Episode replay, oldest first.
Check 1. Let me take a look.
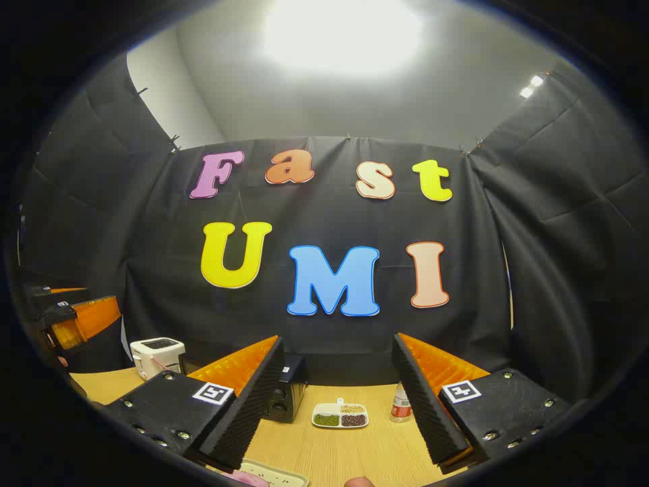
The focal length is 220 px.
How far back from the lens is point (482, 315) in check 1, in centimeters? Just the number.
66.2
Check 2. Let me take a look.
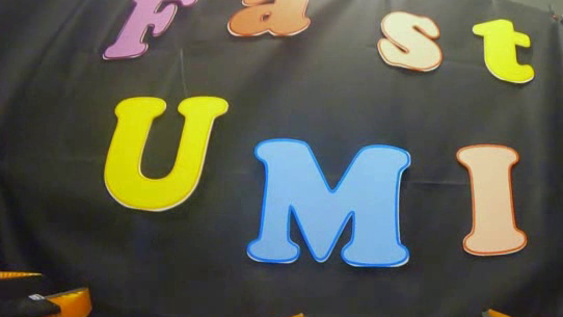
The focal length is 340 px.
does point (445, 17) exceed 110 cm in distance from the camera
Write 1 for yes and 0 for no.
0
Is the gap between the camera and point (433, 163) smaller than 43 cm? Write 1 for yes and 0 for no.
0
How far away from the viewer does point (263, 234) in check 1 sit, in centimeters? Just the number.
79.5
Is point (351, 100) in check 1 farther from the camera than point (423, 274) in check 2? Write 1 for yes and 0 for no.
1
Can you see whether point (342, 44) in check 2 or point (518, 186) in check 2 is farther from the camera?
point (342, 44) in check 2
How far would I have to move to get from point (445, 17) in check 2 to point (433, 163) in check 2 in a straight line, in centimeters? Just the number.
53.2
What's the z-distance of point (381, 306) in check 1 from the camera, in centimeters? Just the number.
70.7
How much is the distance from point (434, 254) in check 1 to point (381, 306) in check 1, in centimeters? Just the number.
31.4
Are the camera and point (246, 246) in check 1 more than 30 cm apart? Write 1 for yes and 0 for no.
1
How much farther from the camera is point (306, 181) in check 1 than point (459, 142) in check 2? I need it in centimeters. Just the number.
22.3
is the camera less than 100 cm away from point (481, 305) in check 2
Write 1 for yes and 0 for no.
1
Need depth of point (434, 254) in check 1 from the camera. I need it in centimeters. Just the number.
77.0
